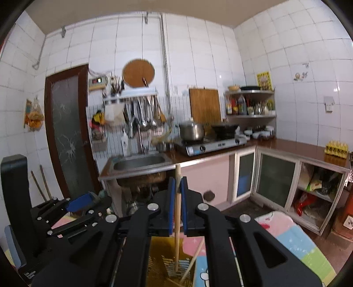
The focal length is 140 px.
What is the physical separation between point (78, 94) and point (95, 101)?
0.248 metres

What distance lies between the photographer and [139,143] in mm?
1441

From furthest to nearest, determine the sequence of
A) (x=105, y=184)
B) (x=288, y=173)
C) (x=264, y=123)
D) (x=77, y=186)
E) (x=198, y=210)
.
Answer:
(x=264, y=123) > (x=77, y=186) > (x=288, y=173) > (x=105, y=184) > (x=198, y=210)

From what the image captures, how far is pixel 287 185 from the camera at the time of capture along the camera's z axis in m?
0.943

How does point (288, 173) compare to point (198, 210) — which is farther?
point (288, 173)

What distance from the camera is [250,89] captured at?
148.2cm

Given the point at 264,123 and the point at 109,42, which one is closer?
the point at 109,42

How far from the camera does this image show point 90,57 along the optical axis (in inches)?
43.40

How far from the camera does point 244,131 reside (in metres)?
1.829

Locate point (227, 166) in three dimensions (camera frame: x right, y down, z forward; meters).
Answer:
(0.510, 0.215, 1.281)

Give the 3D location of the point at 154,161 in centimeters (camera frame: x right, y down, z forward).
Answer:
(-18.6, 14.3, 113.3)

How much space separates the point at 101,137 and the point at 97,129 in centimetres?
10.4

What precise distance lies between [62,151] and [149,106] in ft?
3.910

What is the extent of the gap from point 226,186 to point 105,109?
145.9 cm

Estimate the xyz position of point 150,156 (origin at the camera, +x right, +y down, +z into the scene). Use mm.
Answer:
(-258, 110, 1295)

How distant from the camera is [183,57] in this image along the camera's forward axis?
147.4cm

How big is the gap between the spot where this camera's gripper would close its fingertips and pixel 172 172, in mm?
1015

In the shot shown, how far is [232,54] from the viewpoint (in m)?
1.713

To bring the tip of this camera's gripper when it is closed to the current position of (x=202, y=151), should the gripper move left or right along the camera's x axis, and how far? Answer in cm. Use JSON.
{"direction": "right", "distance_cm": 22.4}

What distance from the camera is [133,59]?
1284 mm

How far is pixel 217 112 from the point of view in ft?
5.627

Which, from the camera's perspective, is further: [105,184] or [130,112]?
[130,112]

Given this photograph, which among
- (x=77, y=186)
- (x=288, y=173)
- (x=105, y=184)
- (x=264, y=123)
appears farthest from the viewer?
(x=264, y=123)

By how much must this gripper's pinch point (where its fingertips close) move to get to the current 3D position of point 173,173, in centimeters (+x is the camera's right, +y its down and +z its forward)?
(-3.5, 20.2, 100.4)

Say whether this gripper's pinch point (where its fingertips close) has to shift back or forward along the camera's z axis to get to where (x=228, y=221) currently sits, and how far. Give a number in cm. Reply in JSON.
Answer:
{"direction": "back", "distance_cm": 6.0}

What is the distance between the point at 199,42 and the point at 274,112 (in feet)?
4.631

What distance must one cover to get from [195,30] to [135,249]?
225.0 cm
